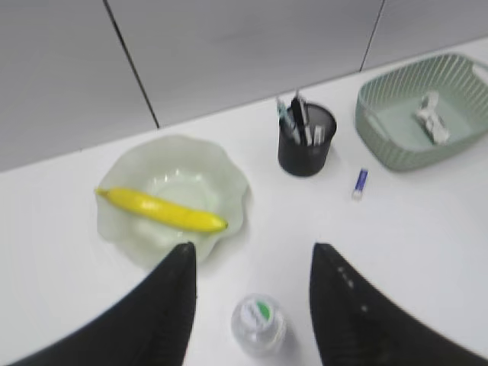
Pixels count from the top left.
In image coordinates, the gripper lies on the following side of the banana: right.
Toward the bottle, the banana must move in the image in this vertical direction: down.
Distance to the camera of the banana, compared with the bottle: farther.
With respect to the banana, the bottle is positioned to the right in the frame.
